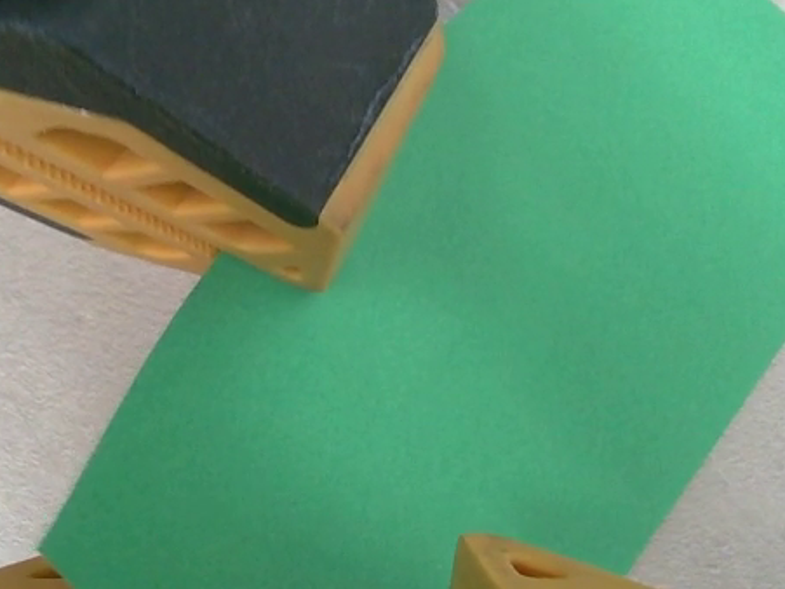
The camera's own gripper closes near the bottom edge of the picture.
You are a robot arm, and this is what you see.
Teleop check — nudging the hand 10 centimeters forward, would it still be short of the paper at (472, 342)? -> nope
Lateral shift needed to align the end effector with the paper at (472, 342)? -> right: 33 millimeters
